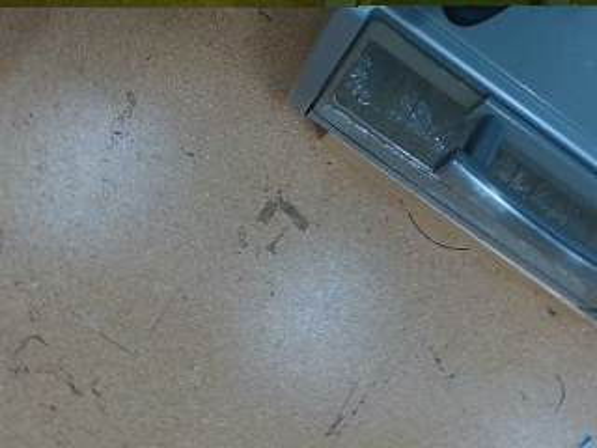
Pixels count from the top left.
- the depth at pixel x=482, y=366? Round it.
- Approx. 57 centimeters
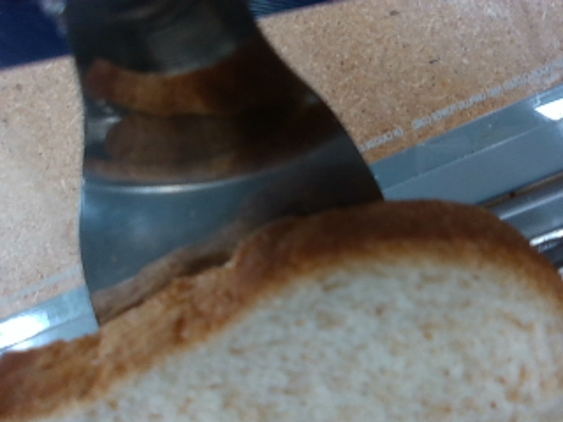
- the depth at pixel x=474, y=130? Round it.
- Approx. 15 centimeters
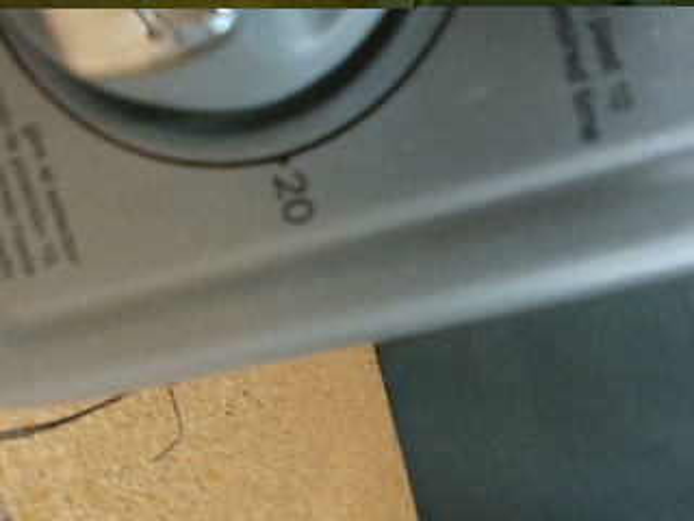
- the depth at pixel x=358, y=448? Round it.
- Approx. 38 centimeters
